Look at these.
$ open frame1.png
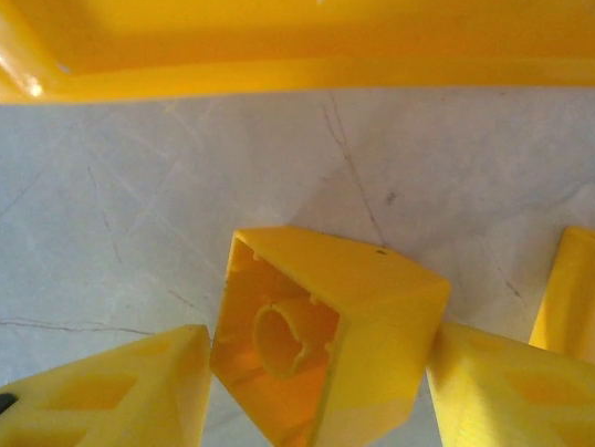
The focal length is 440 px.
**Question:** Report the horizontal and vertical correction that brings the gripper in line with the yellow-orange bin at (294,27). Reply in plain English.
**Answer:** 5 millimetres to the left and 63 millimetres up, then it's aligned.

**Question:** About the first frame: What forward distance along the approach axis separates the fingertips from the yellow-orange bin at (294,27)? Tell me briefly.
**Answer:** Approx. 19 millimetres.

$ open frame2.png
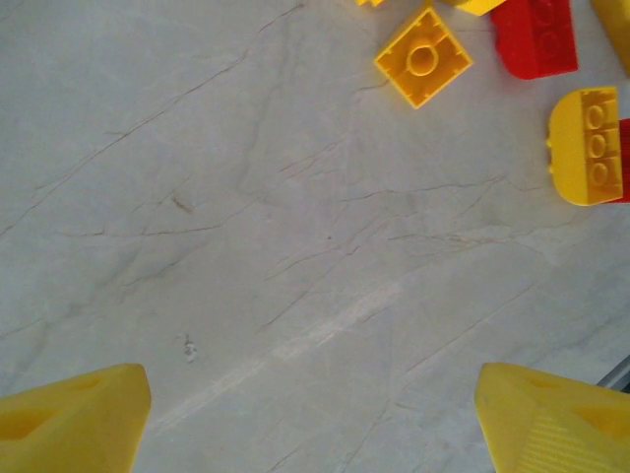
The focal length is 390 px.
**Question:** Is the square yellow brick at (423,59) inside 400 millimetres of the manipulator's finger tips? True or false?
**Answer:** true

